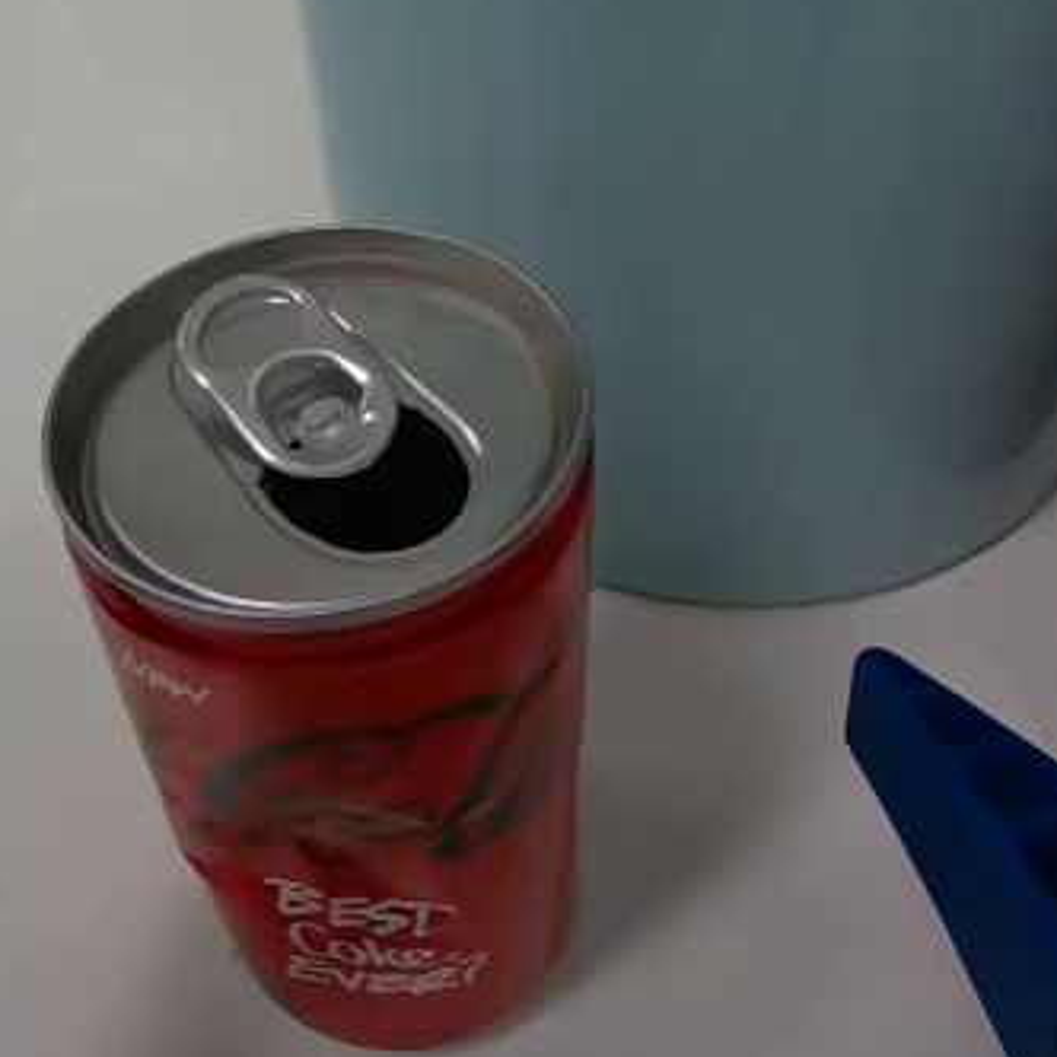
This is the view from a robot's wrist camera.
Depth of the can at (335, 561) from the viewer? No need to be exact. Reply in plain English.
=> The distance between the lens and the can at (335, 561) is 11 cm.
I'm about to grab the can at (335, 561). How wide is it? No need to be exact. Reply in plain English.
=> To fit around the can at (335, 561), the fingers should spread 5 cm.
